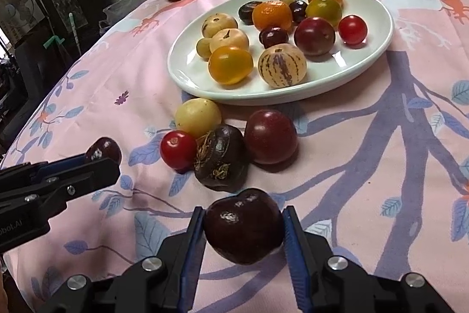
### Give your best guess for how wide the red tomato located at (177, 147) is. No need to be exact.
3 centimetres

